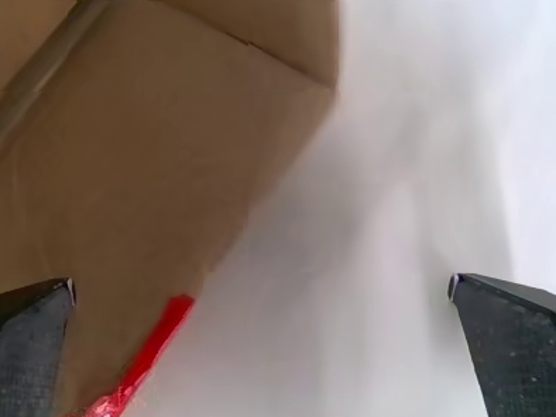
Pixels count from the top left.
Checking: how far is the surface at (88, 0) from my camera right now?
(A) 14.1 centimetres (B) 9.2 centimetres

A

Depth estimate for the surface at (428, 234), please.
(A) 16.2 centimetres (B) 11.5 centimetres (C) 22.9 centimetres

B

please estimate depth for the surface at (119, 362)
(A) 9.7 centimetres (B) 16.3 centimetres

A

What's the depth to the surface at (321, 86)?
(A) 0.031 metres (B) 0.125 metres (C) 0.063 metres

B

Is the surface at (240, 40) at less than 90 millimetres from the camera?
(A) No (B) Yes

A

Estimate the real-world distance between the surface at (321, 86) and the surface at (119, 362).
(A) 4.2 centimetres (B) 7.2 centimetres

B

